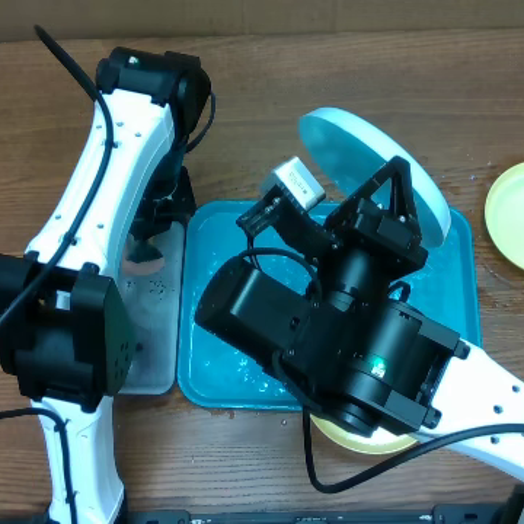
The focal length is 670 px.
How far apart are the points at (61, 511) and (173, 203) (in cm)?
33.9
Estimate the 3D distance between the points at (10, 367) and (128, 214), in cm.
15.5
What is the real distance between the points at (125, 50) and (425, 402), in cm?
41.0
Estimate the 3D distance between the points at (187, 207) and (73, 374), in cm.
27.5
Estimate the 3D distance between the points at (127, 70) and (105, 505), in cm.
42.1
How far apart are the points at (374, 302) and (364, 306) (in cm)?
0.8
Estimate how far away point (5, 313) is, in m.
0.500
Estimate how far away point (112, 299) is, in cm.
49.5
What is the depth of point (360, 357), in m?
0.409
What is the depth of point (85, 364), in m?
0.514
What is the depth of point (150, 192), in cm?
70.1
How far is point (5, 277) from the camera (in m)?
0.485
